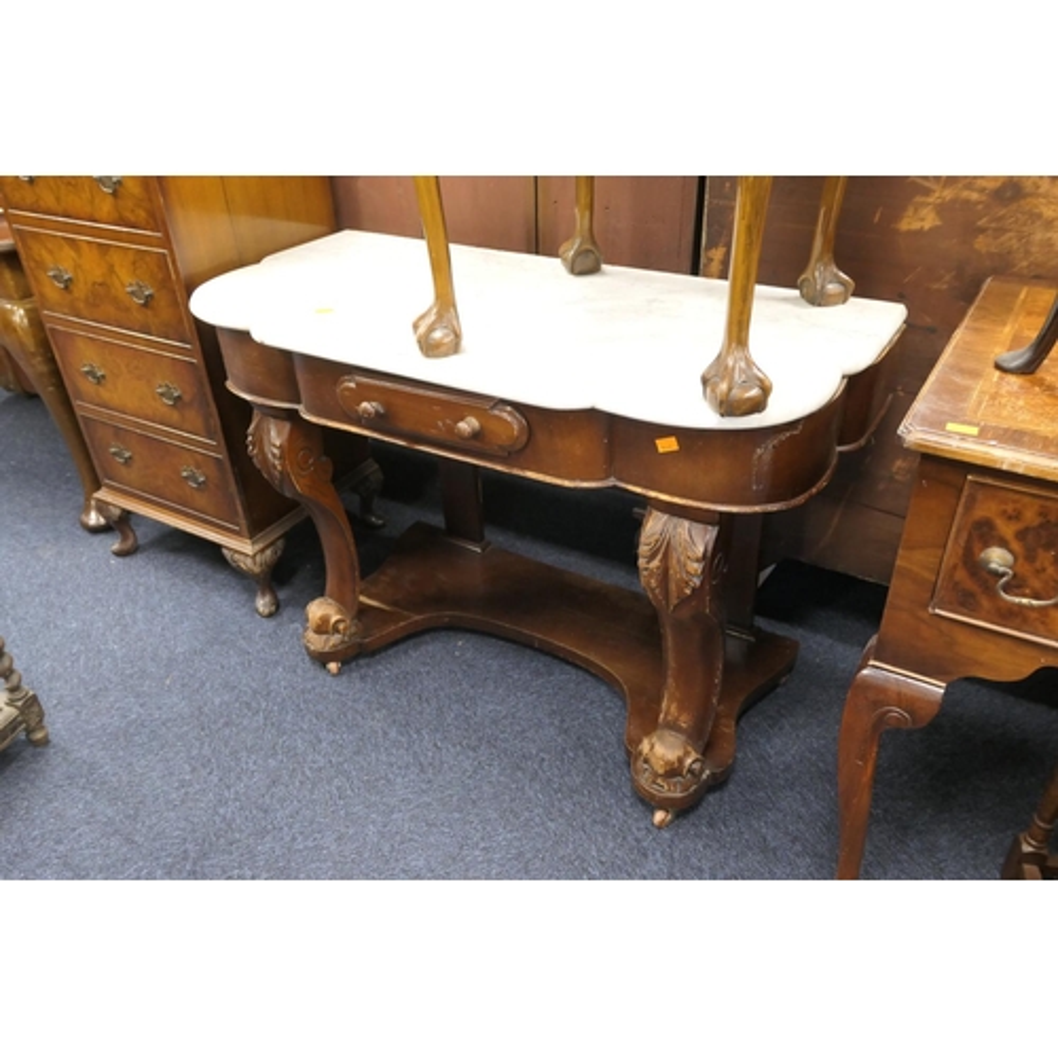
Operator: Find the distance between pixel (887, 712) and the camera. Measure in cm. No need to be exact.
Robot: 194 cm
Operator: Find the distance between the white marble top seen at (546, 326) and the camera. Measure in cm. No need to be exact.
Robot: 223 cm
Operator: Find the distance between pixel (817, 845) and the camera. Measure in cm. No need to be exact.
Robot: 236 cm
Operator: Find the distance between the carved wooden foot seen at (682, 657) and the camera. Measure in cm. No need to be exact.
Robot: 227 cm
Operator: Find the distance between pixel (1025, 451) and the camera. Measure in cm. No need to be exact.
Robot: 169 cm
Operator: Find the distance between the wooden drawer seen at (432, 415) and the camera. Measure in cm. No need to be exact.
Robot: 218 cm
